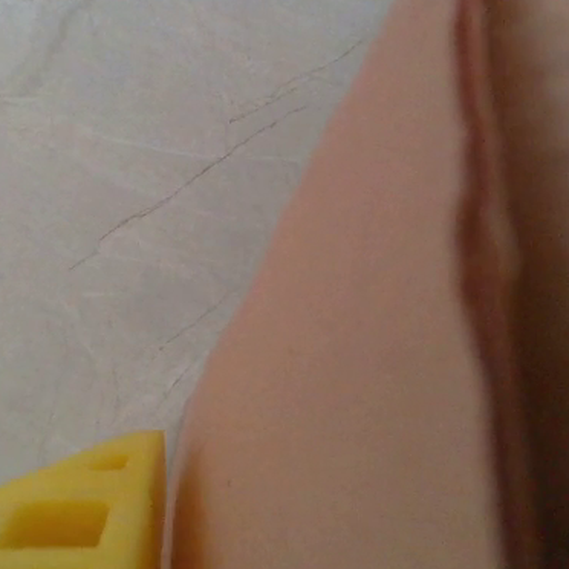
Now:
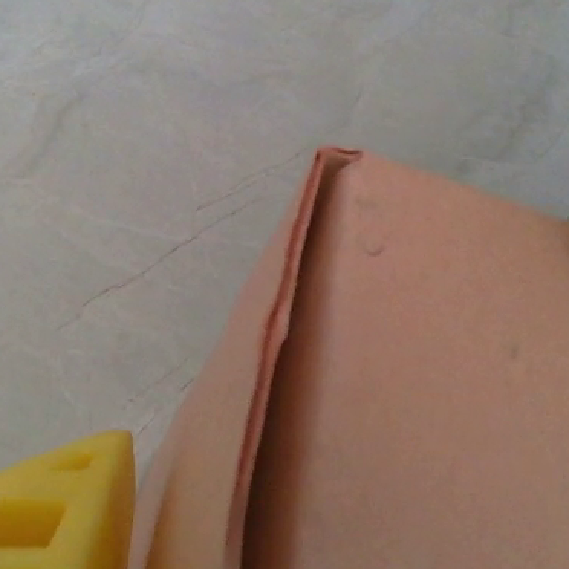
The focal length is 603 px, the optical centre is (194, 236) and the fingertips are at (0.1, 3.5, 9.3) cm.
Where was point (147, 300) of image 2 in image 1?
[175, 230]
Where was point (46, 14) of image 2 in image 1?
out of view
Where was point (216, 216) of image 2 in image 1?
[253, 129]
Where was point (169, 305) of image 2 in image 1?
[201, 234]
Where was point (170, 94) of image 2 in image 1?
out of view
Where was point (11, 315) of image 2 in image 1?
[16, 255]
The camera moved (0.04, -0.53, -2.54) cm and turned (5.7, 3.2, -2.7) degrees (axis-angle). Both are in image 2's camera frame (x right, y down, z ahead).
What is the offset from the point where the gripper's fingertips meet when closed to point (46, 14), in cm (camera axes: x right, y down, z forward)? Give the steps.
Same point in image 1: out of view, so can't triangulate
Depth by eye ≈ 21.5 cm
Right of the camera = (x - centre x) * depth / focal length = (46 - 194) * 21.5 / 603 = -5.3 cm
Down from the camera = (y - centre y) * depth / focal length = (14 - 236) * 21.5 / 603 = -7.9 cm
Offset = (right, down, depth) - fingertips = (-5.3, -7.9, 21.5) - (0.1, 3.5, 9.3) = (-5.4, -11.4, 12.2) cm
Between the fingers? no
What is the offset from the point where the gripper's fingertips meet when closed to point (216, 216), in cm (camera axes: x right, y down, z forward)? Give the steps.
Same point in image 1: (253, 129)
Lens distortion: small
With the camera's turn undone = (253, 129) rotated by (-5.7, -3.2, 2.7) degrees = (222, 192)
Disparity in y = 192 - 216 = -24 px
Pixels from centre = 192 - 236 = -44 px
Depth = (focal length * move down - pixels from centre * move ahead) / disparity = (603 * (-0.53) - (-44) * (-2.54)) / (-24) = (-319.59 - 111.76) / (-24) = -431.35 / (-24) = 18.0 cm
Right of the camera = (x - centre x) * depth / focal length = (216 - 194) * 18.0 / 603 = 0.7 cm
Down from the camera = (y - centre y) * depth / focal length = (216 - 236) * 18.0 / 603 = -0.6 cm
Offset = (right, down, depth) - fingertips = (0.7, -0.6, 18.0) - (0.1, 3.5, 9.3) = (0.6, -4.1, 8.7) cm
Between the fingers? no
